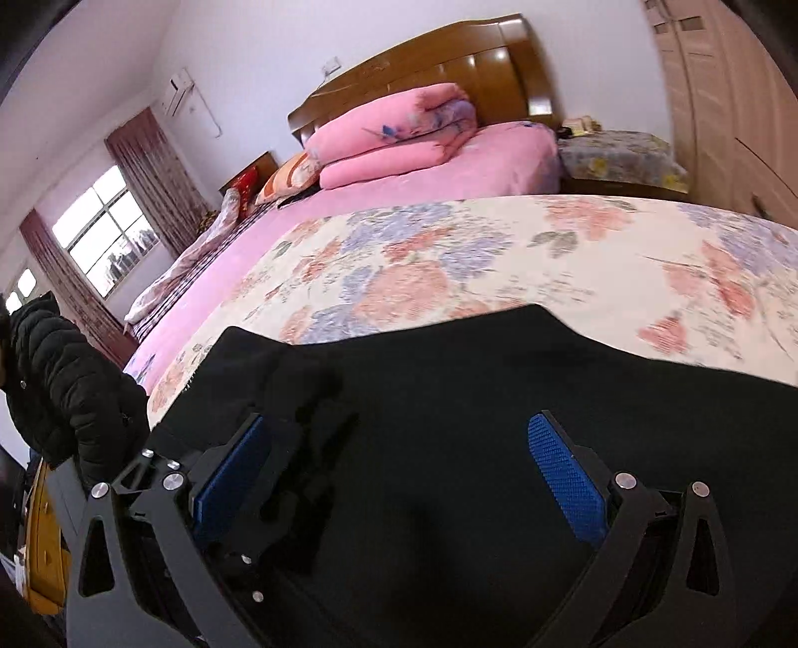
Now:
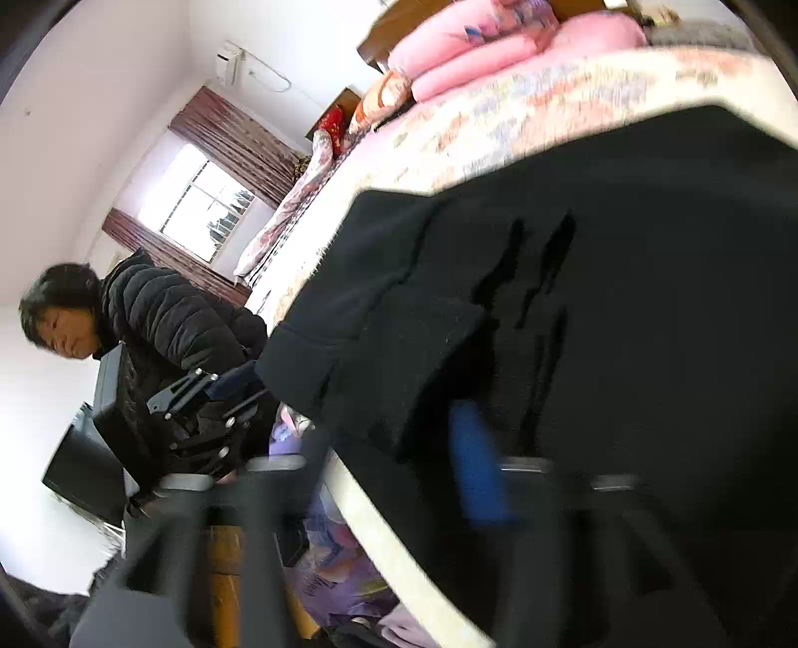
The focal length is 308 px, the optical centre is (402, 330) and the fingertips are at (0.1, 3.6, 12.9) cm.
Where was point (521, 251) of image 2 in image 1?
[310, 443]
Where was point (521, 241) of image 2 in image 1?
[309, 435]
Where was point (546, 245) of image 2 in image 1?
[326, 441]
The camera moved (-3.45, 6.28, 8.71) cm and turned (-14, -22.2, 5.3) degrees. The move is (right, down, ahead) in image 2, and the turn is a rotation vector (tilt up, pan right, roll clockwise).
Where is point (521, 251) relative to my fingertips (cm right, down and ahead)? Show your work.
Match in image 1: (310, 443)
Lens distortion: too large to triangulate
Depth ≈ 14.6 cm
Right of the camera ≈ 6.1 cm
Down from the camera ≈ -4.0 cm
Offset = (right, down, depth) - fingertips = (6.1, -4.0, 14.6) - (0.1, 3.6, 12.9) = (6.0, -7.6, 1.7) cm
Is that point where the fingertips would close? no
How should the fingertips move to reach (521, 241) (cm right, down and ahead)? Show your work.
Match in image 1: (309, 435)
Lens distortion: too large to triangulate
Depth ≈ 14.7 cm
Right of the camera ≈ 6.2 cm
Down from the camera ≈ -4.6 cm
Offset = (right, down, depth) - fingertips = (6.2, -4.6, 14.7) - (0.1, 3.6, 12.9) = (6.1, -8.2, 1.8) cm
Is that point where the fingertips would close? no
